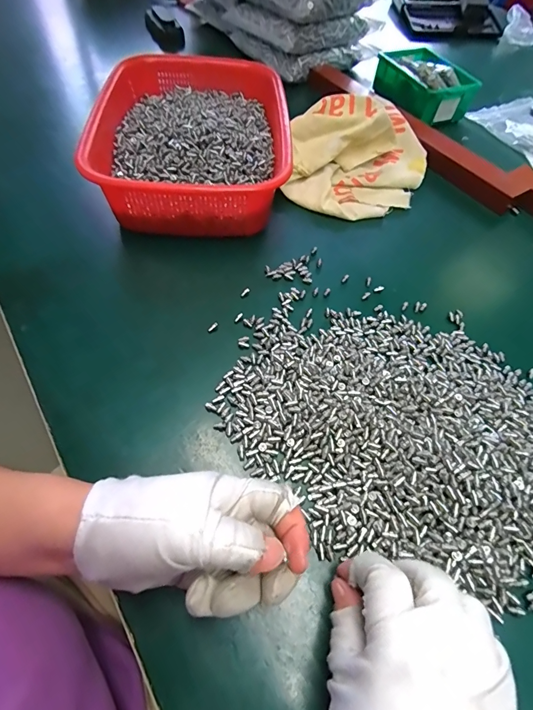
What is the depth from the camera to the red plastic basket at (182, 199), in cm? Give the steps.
Opposite edges: (74, 158), (293, 158)
Real size across the line of sight ≈ 26.1 cm
Apparent size = 293 − 74 = 219 px
Focal length ≈ 360 px
Depth = focal length × real size ÷ apparent size = 360 × 26.1 ÷ 219 = 42.9 cm
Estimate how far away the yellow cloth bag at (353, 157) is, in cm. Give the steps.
Opposite edges: (293, 157), (426, 157)
Real size across the line of sight ≈ 16.7 cm
Apparent size = 426 − 293 = 133 px
Depth = focal length × real size ÷ apparent size = 360 × 16.7 ÷ 133 = 45.2 cm
